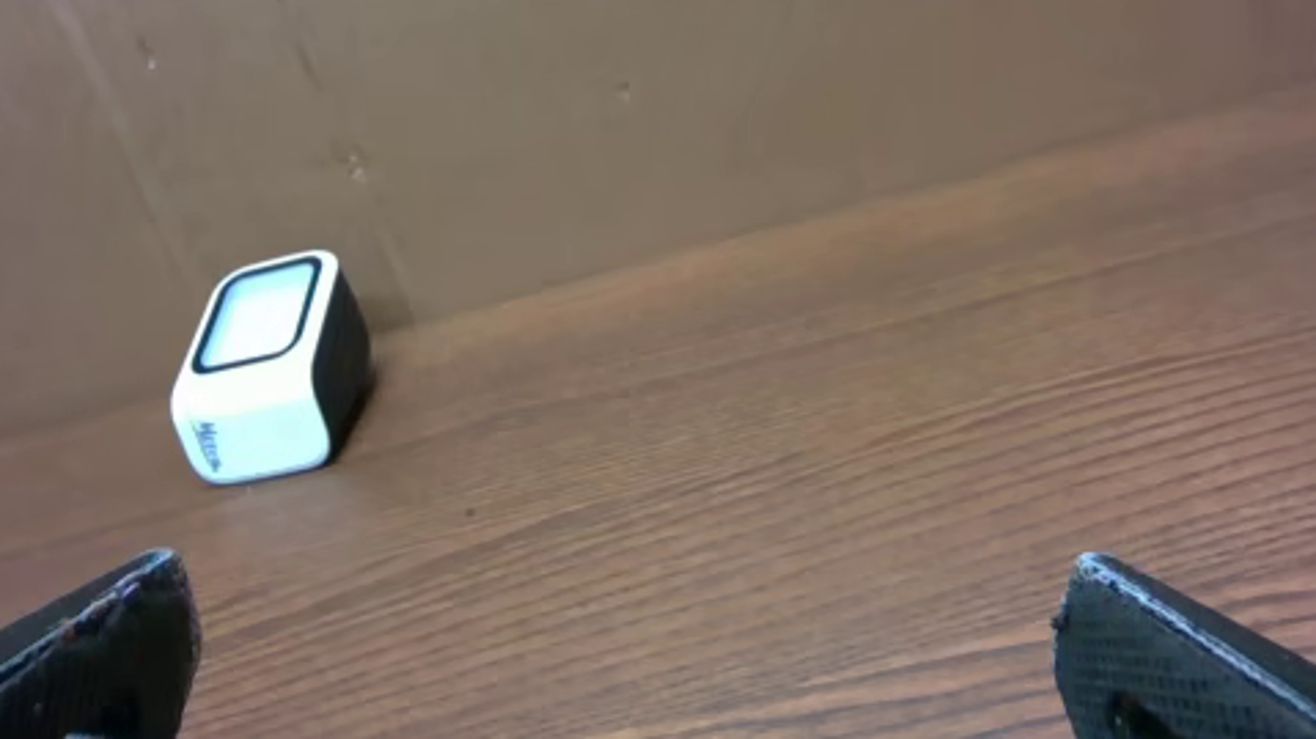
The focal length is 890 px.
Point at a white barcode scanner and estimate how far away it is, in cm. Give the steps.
Location: (278, 364)
Endpoints: (172, 393), (369, 344)
Size in pixels = sqrt((369 - 172)^2 + (393 - 344)^2) = 203 px
Real size: about 11.6 cm
Depth = focal length * real size / size in pixels = 890 * 11.6 / 203 = 50.9 cm
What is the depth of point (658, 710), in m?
0.303
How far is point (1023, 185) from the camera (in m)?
0.580
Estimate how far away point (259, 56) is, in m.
0.582
